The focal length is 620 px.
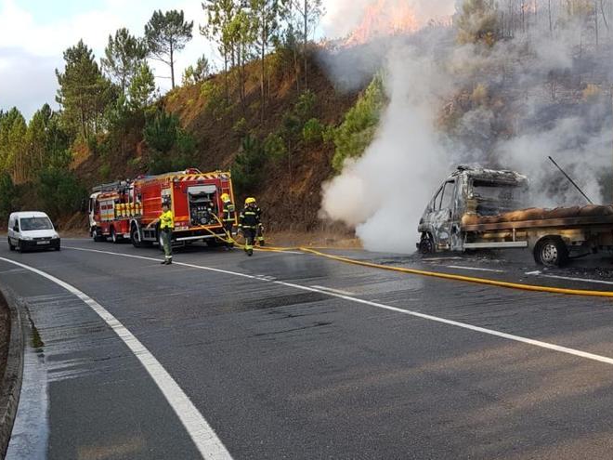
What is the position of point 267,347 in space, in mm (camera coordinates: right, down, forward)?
(-398, 1184, 6255)

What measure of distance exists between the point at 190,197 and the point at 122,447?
58.9ft

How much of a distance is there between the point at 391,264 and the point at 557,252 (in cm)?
354

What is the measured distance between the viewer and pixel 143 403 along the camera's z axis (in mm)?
4660

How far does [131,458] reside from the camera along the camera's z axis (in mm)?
3647

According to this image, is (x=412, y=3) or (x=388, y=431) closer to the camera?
(x=388, y=431)

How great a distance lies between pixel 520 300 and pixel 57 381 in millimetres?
5632

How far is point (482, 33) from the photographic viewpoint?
29685 mm

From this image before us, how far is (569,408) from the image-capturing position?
3.96 meters

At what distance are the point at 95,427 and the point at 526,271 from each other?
27.9ft

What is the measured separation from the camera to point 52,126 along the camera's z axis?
6362cm

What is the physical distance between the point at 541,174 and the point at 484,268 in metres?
7.94

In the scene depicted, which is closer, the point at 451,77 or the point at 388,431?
the point at 388,431

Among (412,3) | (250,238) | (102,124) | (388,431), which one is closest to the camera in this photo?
(388,431)

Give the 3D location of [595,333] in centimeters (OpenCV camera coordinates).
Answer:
(283, 101, 593)

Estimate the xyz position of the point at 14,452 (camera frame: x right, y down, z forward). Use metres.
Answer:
(-1.81, 1.38, 3.88)

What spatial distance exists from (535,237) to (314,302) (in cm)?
496

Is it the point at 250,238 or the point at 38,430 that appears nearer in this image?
the point at 38,430

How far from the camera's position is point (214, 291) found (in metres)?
10.6

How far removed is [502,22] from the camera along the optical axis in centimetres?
3064

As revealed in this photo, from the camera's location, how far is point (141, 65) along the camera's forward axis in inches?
1941

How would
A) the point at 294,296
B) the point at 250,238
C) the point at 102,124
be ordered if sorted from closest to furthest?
the point at 294,296
the point at 250,238
the point at 102,124

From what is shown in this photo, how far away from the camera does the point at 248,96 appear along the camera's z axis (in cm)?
4209
